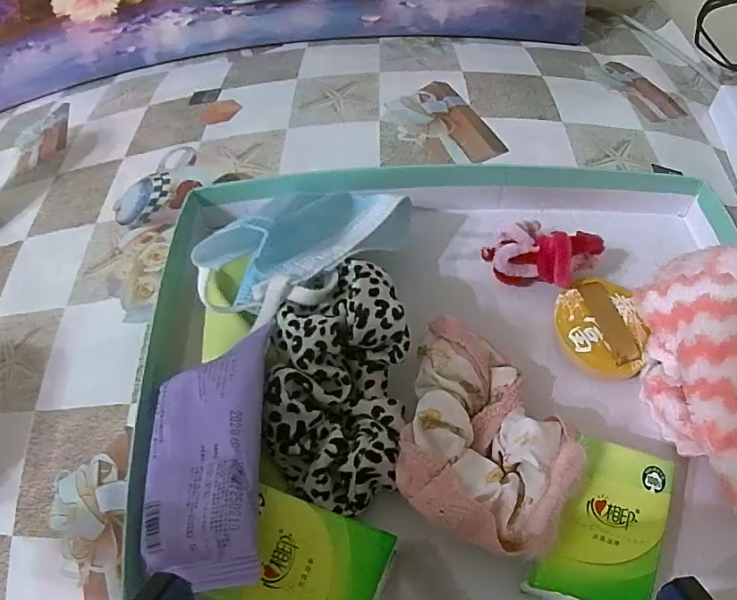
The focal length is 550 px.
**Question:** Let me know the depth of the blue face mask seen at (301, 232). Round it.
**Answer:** 23 cm

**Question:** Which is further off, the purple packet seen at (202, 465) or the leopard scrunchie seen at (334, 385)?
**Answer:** the leopard scrunchie

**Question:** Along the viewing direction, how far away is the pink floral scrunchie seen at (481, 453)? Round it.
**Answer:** 19 cm

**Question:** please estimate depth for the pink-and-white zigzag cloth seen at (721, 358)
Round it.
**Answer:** 18 cm

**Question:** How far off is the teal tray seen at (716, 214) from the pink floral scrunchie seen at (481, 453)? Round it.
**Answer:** 21 cm

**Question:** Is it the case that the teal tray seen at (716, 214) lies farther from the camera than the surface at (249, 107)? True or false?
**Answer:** false

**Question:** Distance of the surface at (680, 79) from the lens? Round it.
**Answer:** 41 cm

